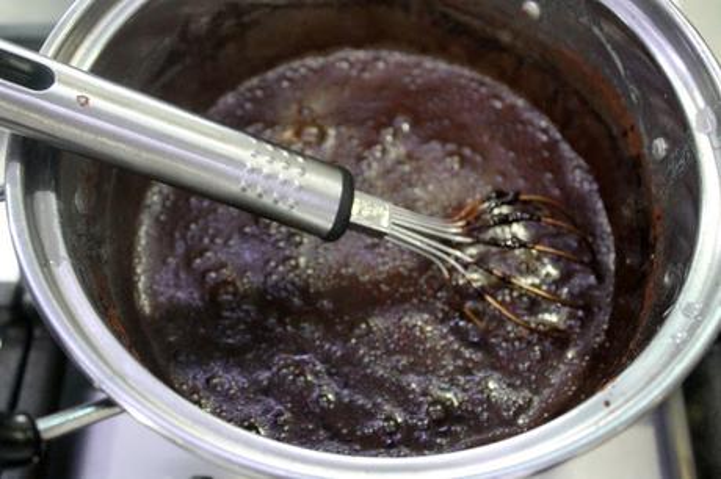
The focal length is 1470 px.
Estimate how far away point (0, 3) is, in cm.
66.5
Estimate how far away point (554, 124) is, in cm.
65.9
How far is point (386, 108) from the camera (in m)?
0.665
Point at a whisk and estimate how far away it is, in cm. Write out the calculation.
Location: (474, 235)
Endpoints: (355, 213), (596, 273)
Apparent size = sqrt((596 - 355)^2 + (273 - 213)^2) = 248 px
True size: about 10.5 cm
Depth = focal length * true size / apparent size = 1470 * 10.5 / 248 = 62.2 cm
